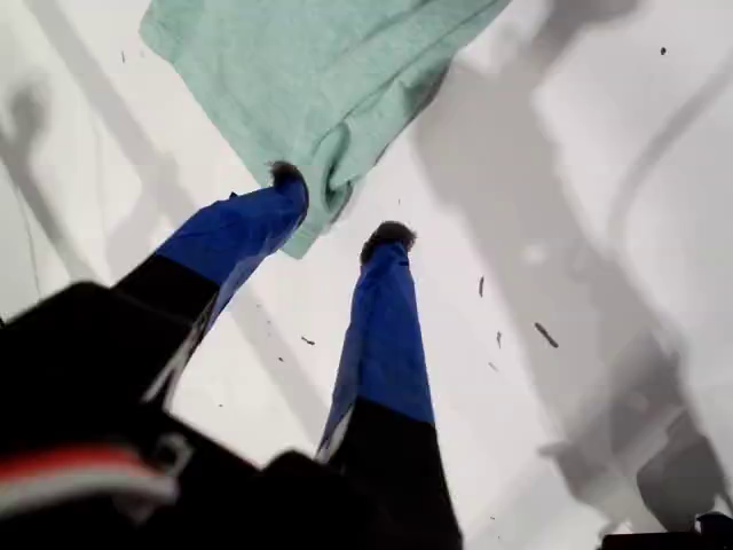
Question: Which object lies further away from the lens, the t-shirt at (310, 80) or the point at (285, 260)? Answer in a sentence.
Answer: The point at (285, 260) is more distant.

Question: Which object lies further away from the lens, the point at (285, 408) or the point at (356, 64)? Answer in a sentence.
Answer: The point at (285, 408) is more distant.

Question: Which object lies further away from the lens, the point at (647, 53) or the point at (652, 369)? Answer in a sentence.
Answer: The point at (652, 369) is more distant.

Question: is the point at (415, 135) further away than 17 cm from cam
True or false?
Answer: True

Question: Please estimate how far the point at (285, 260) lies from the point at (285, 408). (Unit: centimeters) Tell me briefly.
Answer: Around 11.6 cm, point to point.

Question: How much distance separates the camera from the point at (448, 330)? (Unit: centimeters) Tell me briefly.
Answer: Roughly 33.2 cm from the viewpoint.

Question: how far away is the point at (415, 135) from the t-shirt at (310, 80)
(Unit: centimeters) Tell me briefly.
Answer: ~7.1 cm

